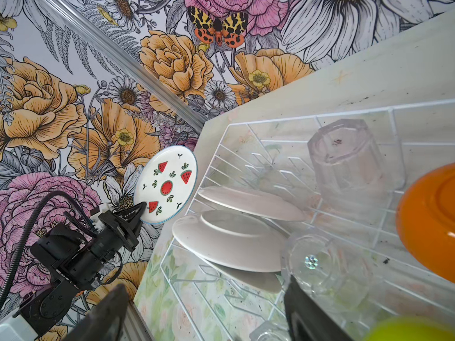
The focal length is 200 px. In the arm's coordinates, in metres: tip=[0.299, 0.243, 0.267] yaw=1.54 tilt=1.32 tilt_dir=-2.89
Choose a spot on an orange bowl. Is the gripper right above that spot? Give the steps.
Orange bowl: pixel (433, 221)
Where the gripper would land: (367, 336)
Offset right in the picture ~ 0.105 m
Offset up in the picture ~ 0.065 m
Picture right, in the arm's axes = (cos(yaw), sin(yaw)) = (cos(1.54), sin(1.54)) = (0.031, 1.000)
Picture up, in the arm's axes = (-sin(yaw), cos(yaw)) = (-1.000, 0.031)
Move = offset right * picture right + offset up * picture up = 0.105 * (0.031, 1.000) + 0.065 * (-1.000, 0.031) = (-0.062, 0.107) m
Goal = tip + move = (0.299, 0.243) + (-0.062, 0.107) = (0.237, 0.350) m
Distance to move = sqrt((-0.062)**2 + 0.107**2) = 0.124 m
Lined up (within 0.02 m)? 0.124 >= 0.02, so no
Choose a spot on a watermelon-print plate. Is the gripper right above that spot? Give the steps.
Watermelon-print plate: pixel (169, 174)
Where the gripper would land: (367, 336)
Offset right in the picture ~ -0.265 m
Offset up in the picture ~ 0.342 m
Picture right, in the arm's axes = (cos(yaw), sin(yaw)) = (cos(1.54), sin(1.54)) = (0.031, 1.000)
Picture up, in the arm's axes = (-sin(yaw), cos(yaw)) = (-1.000, 0.031)
Move = offset right * picture right + offset up * picture up = -0.265 * (0.031, 1.000) + 0.342 * (-1.000, 0.031) = (-0.350, -0.254) m
Goal = tip + move = (0.299, 0.243) + (-0.350, -0.254) = (-0.051, -0.011) m
Distance to move = sqrt((-0.350)**2 + (-0.254)**2) = 0.432 m
Lined up (within 0.02 m)? 0.432 >= 0.02, so no
